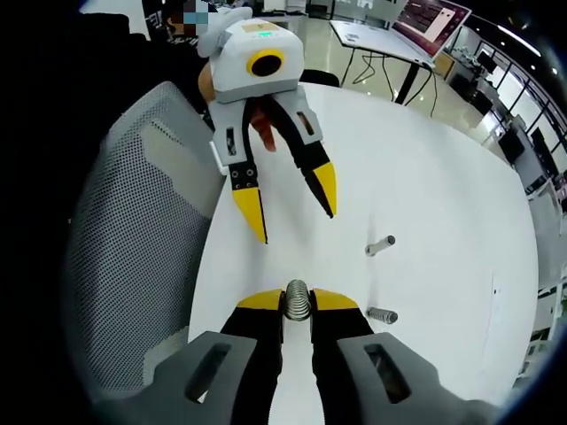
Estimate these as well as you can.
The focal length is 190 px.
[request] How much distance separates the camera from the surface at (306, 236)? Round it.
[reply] About 0.25 m from the camera.
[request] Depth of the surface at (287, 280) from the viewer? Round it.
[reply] That's 0.22 m.
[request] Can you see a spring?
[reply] yes
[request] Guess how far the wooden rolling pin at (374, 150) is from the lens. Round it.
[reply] I can't find the wooden rolling pin in this picture.
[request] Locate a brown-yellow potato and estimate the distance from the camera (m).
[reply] The camera can't see the brown-yellow potato from here.
